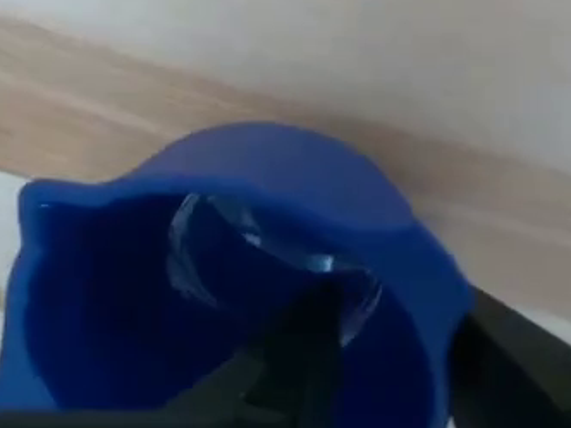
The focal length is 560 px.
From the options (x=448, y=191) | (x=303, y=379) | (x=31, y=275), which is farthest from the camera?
(x=448, y=191)

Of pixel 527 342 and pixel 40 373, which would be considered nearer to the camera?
pixel 527 342

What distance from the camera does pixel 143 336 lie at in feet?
0.393

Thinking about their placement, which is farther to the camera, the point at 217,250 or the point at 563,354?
the point at 217,250

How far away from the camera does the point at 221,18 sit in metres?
0.110

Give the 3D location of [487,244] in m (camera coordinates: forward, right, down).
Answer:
(0.119, 0.044, 0.007)

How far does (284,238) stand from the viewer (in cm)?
12.9

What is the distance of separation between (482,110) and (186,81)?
6.1 centimetres

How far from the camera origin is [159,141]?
0.126 metres

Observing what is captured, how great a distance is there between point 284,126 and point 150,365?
0.183ft

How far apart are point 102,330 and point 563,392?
8.4 cm

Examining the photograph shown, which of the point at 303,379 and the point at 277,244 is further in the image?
the point at 277,244

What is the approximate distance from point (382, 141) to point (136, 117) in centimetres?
5.3

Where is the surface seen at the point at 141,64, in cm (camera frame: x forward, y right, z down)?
(11.8, -2.9, -3.1)

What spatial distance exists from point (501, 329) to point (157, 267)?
0.079m

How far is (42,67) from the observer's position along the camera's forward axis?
124mm

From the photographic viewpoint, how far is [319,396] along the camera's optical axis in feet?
0.239

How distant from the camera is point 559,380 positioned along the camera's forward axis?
63 millimetres

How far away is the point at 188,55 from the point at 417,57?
0.046m

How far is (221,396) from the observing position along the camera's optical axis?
63mm

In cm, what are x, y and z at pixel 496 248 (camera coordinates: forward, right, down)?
(11.9, 4.6, 0.8)

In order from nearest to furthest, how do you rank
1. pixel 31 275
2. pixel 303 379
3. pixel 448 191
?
pixel 303 379 → pixel 31 275 → pixel 448 191

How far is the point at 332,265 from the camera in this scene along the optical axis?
0.129 metres
